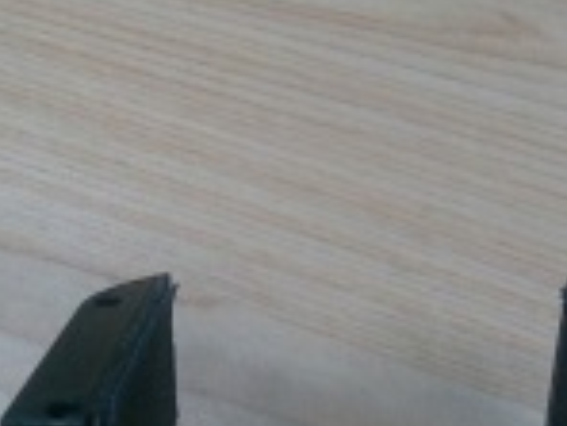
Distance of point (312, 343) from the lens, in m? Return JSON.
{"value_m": 0.133}
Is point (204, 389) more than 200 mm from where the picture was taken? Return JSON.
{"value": false}
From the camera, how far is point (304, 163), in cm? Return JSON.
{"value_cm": 15.8}
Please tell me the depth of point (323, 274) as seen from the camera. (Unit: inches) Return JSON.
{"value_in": 5.6}
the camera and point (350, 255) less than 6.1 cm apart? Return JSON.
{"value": false}
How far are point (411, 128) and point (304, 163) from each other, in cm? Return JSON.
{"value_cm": 2.4}
